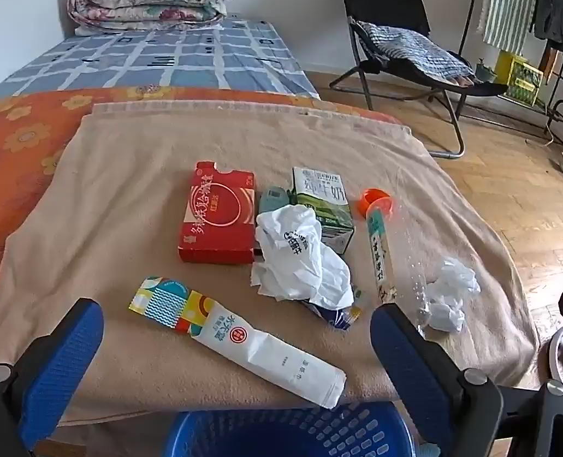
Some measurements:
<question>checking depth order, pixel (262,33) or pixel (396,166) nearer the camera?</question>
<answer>pixel (396,166)</answer>
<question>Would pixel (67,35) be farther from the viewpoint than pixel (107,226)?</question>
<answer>yes</answer>
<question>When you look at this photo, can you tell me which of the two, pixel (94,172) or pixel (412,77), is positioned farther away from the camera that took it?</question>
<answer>pixel (412,77)</answer>
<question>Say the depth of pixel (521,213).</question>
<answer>118.8cm</answer>
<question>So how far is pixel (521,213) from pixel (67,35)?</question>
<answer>218.0cm</answer>
